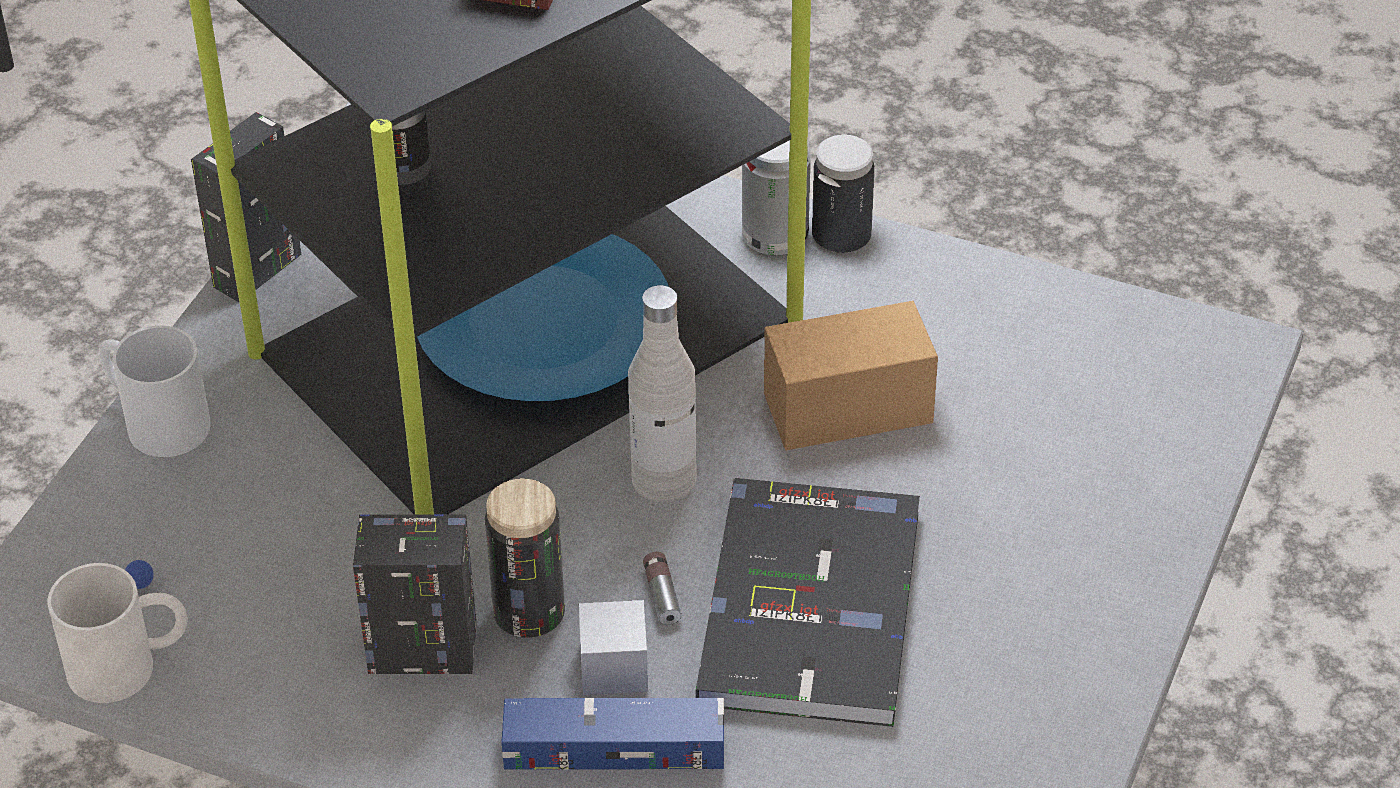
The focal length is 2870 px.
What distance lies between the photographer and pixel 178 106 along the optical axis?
13.713 feet

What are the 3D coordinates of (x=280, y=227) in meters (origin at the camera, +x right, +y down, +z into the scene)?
(-0.414, -0.164, 2.834)

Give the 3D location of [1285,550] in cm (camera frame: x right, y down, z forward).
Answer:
(72.5, 19.4, 355.9)

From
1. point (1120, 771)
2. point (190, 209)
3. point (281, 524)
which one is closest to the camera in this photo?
point (1120, 771)

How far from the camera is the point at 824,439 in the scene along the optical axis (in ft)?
8.827

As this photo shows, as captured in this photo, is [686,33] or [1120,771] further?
[686,33]

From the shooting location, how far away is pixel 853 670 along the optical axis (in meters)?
2.474

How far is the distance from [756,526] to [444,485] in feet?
0.968

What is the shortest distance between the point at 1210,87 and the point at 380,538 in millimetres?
2117

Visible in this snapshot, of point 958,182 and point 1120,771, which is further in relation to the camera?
point 958,182

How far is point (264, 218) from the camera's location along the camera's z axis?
9.207 ft

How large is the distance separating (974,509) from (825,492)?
0.139m

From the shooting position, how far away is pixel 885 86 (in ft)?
13.779

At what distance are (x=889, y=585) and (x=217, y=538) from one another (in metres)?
0.613

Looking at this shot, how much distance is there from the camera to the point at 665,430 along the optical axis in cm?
257.7

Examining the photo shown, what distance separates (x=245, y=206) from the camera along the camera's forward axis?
277.3cm

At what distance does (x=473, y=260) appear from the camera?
2520mm
